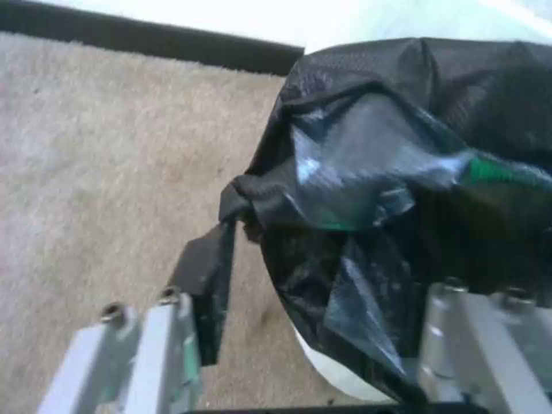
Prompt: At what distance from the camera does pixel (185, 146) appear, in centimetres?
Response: 47.2 centimetres

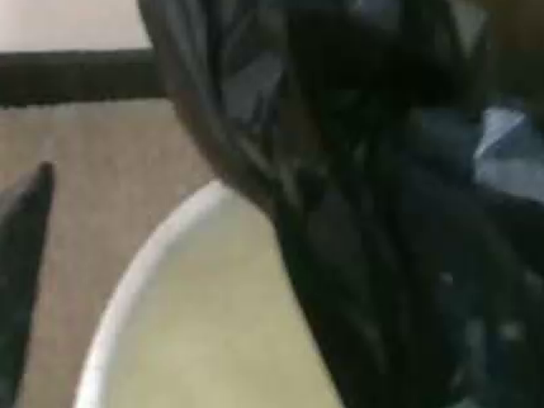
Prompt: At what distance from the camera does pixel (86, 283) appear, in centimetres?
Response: 53.2 centimetres

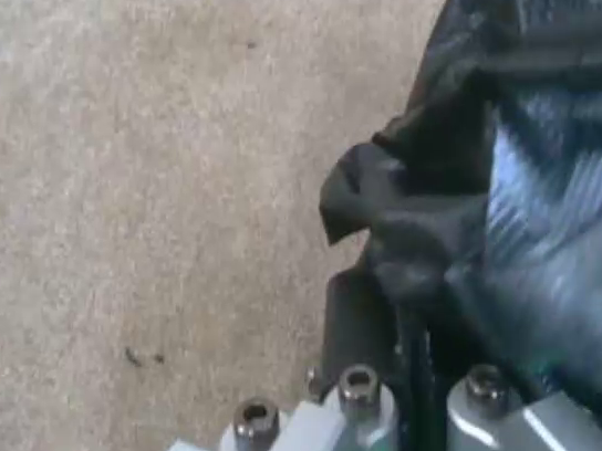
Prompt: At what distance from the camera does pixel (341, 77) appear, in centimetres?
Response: 43.3 centimetres

